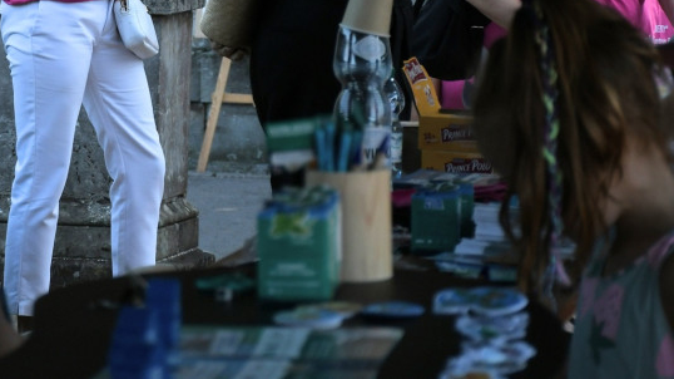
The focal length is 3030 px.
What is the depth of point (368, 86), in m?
5.971
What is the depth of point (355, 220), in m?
4.289
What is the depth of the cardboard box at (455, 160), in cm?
676.2
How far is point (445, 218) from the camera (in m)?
4.948
